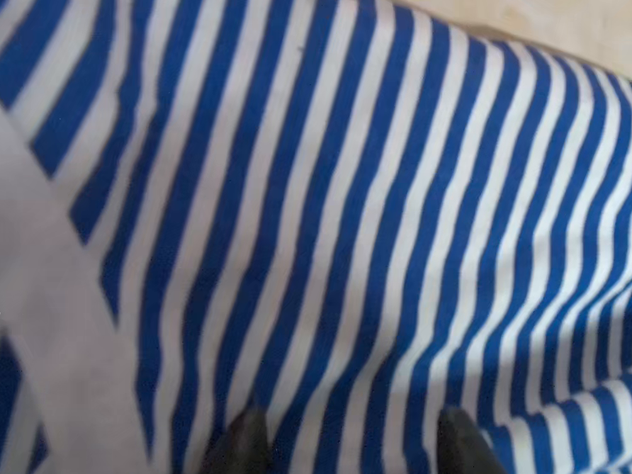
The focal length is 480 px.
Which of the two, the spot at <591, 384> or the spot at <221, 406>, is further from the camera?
The spot at <591, 384>

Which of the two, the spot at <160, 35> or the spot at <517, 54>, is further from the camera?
The spot at <517, 54>

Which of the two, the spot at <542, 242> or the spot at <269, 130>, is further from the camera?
The spot at <542, 242>

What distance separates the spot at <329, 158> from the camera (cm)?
11.0 cm

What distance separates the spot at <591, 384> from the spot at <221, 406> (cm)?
10.0 cm

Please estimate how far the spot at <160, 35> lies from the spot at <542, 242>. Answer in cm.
10.7 cm

